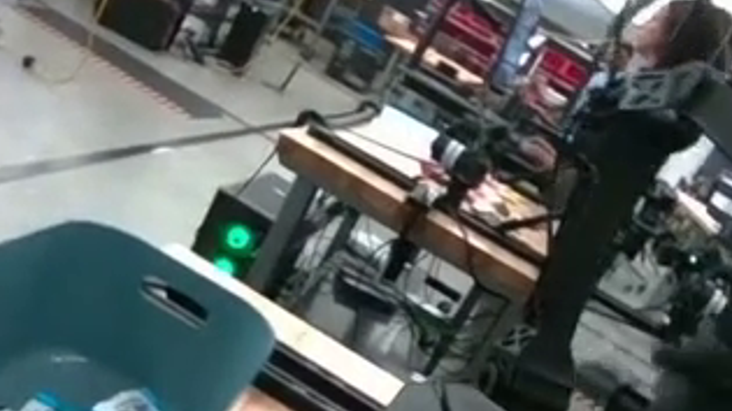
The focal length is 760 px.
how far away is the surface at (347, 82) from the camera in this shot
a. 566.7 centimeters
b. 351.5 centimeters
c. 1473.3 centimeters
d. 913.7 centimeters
a
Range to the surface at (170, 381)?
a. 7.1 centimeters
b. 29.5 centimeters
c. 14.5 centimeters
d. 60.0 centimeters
d
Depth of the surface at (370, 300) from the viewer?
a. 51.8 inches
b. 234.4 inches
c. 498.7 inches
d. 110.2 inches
d
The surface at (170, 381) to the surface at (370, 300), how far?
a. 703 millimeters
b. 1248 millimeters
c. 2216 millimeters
c
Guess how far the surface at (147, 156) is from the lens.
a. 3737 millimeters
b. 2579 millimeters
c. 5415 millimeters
a
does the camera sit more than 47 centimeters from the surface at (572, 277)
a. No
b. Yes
b
